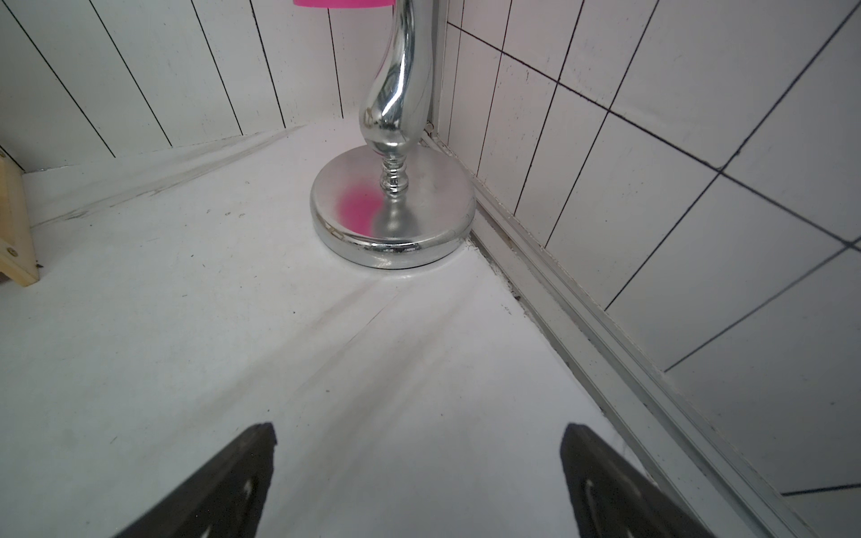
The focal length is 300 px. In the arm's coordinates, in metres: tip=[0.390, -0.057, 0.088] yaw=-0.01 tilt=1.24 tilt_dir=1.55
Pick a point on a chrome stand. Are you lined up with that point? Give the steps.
Chrome stand: at (393, 219)
Spot straight below the gripper: (415, 491)
Gap right in the picture ≈ -0.023 m
Gap up in the picture ≈ 0.172 m
Picture right, in the arm's axes = (cos(yaw), sin(yaw)) = (cos(-0.01), sin(-0.01)) = (1.000, -0.010)
Picture up, in the arm's axes = (-sin(yaw), cos(yaw)) = (0.010, 1.000)
Move = gap right × picture right + gap up × picture up = -0.023 × (1.000, -0.010) + 0.172 × (0.010, 1.000) = (-0.021, 0.172) m
Goal = tip + move = (0.390, -0.057) + (-0.021, 0.172) = (0.369, 0.115) m
Distance to move = √((-0.021)² + 0.172²) = 0.173 m
Lined up (within 0.02 m)? 0.173 ≥ 0.02, so no
